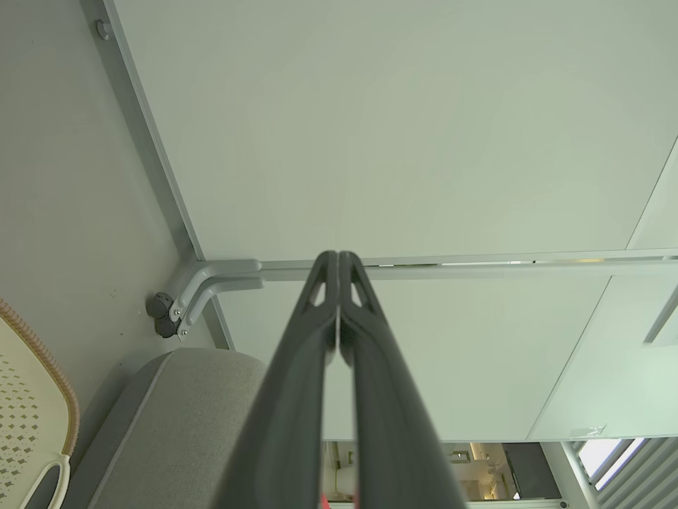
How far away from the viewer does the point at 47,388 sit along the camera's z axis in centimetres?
40.6

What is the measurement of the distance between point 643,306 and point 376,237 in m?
0.861

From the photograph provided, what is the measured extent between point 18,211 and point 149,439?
0.425m

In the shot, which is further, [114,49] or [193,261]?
[193,261]

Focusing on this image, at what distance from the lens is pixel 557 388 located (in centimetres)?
130.2

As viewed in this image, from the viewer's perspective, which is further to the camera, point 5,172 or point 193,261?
point 193,261

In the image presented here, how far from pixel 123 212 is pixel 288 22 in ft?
1.716

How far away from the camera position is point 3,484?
0.378 metres

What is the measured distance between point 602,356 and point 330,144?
1.176 meters

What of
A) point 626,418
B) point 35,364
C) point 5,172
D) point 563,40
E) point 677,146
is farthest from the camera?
point 626,418

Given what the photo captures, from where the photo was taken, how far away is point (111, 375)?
69.5cm

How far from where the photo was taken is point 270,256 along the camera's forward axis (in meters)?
0.950

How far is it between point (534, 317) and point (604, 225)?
1.137 ft

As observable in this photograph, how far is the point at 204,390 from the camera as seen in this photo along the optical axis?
0.653 metres

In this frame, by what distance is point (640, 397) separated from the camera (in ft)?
4.411

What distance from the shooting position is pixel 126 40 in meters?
0.633

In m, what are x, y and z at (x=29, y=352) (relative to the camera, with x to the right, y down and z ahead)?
(-0.355, 0.113, 0.374)

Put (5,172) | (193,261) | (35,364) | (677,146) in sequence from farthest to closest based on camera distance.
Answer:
1. (193,261)
2. (677,146)
3. (5,172)
4. (35,364)

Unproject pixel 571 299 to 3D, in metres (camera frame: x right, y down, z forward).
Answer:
(0.684, 0.132, 1.029)

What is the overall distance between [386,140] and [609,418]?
1.534 m

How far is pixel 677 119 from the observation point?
0.698 meters

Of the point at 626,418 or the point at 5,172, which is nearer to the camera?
the point at 5,172

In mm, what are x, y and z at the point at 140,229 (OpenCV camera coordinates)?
(-470, -60, 795)
